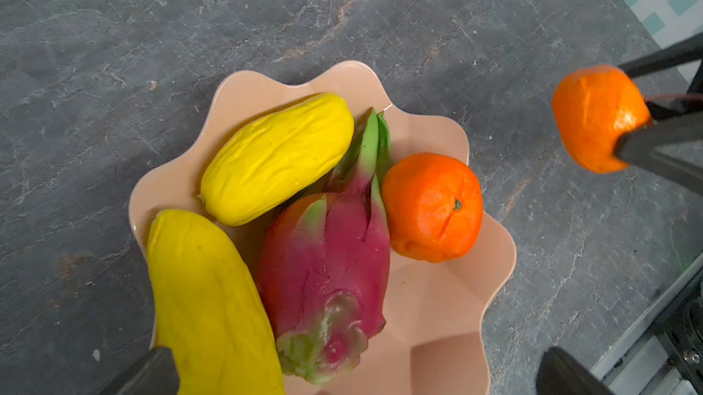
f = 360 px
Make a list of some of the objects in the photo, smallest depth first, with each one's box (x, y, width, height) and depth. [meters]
pink dragon fruit: [256, 109, 134, 275]; 0.195 m
yellow fruit: [200, 93, 154, 133]; 0.233 m

